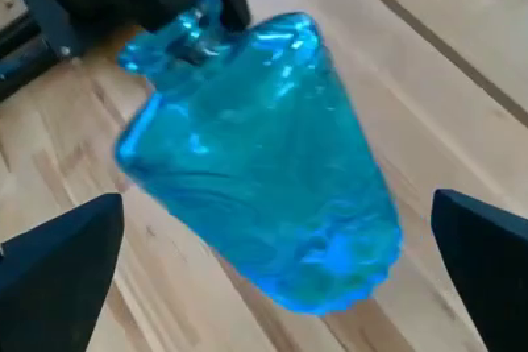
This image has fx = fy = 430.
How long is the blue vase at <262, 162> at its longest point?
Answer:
~0.093 m.
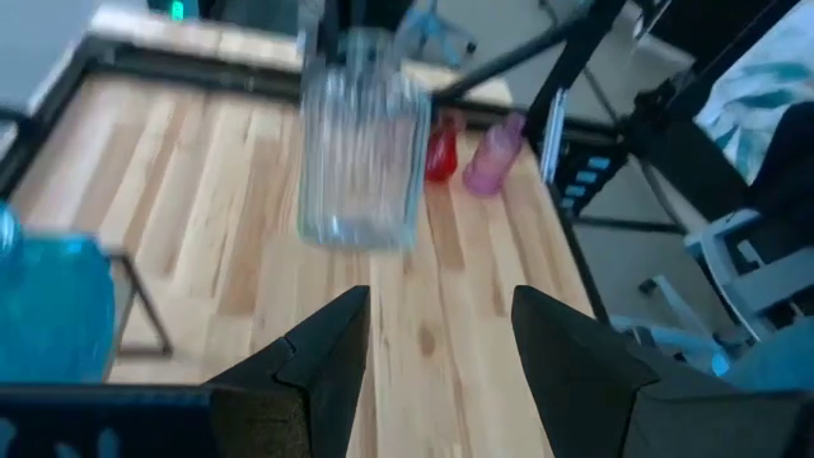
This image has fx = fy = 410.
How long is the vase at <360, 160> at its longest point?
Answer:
~0.104 m.
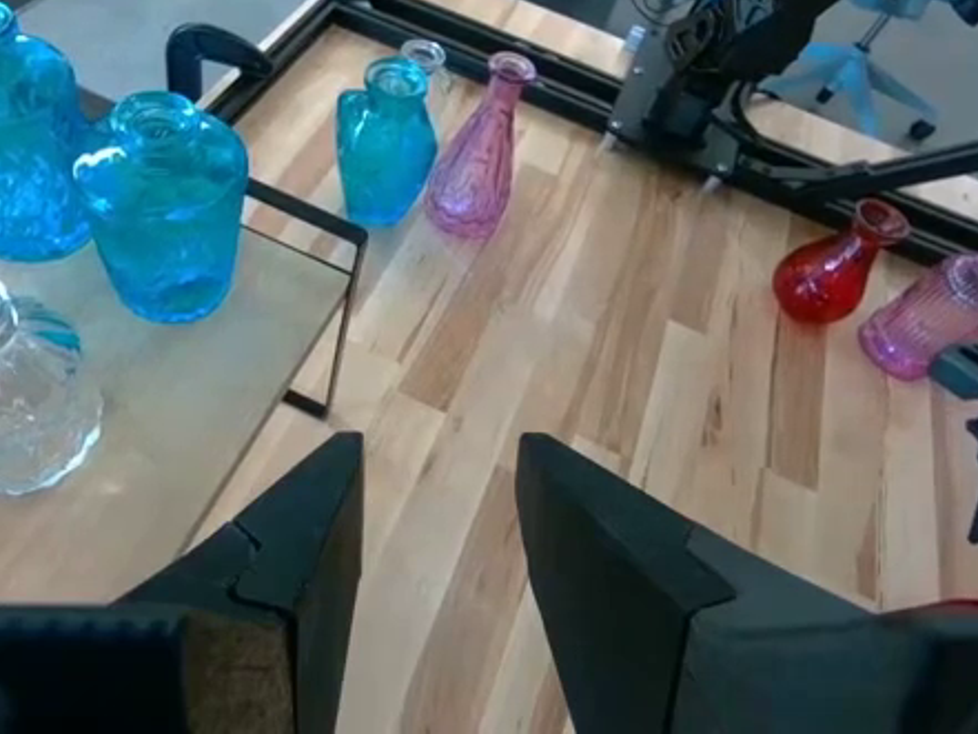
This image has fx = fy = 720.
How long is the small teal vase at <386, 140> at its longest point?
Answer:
~0.127 m.
